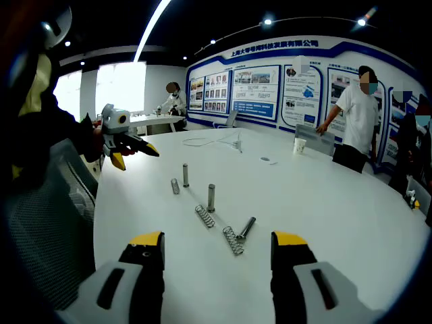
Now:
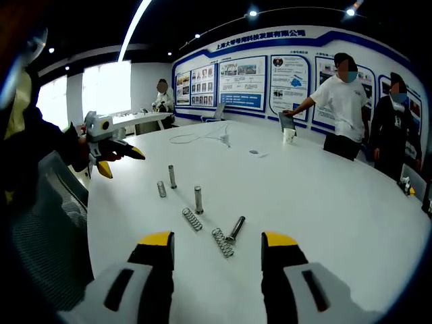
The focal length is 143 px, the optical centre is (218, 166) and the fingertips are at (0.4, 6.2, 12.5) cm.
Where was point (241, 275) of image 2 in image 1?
[250, 273]
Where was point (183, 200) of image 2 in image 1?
[194, 199]
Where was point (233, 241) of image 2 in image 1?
[244, 240]
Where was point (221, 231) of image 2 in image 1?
[231, 229]
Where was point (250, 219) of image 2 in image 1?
[259, 221]
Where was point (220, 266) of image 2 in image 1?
[229, 263]
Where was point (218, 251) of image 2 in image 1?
[228, 249]
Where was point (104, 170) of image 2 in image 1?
[117, 161]
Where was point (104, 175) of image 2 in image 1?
[117, 166]
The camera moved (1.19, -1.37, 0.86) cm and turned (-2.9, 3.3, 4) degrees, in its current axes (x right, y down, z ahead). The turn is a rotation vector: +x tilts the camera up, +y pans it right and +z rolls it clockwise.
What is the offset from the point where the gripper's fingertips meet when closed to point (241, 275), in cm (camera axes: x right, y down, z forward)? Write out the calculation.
In image 1: (250, 273)
Lens distortion: too large to triangulate
Depth ≈ 15.1 cm
Right of the camera ≈ 3.2 cm
Down from the camera ≈ 14.7 cm
From the fingertips = (right, down, depth) - fingertips = (3.2, 14.7, 15.1) - (0.4, 6.2, 12.5) = (2.8, 8.5, 2.6) cm
Is that point where the fingertips would close? no
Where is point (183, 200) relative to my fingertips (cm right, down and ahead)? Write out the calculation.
In image 1: (194, 199)
Lens distortion: small
Without the rotation = (194, 199) rotated by (2.9, -3.3, -4) degrees = (188, 194)
Shift in y = 194 - 200 = -6 px, too small to triangulate
Depth ≈ 29.3 cm
Right of the camera ≈ -7.6 cm
Down from the camera ≈ 7.3 cm
From the fingertips = (right, down, depth) - fingertips = (-7.6, 7.3, 29.3) - (0.4, 6.2, 12.5) = (-8.0, 1.1, 16.8) cm
Is that point where the fingertips would close? no
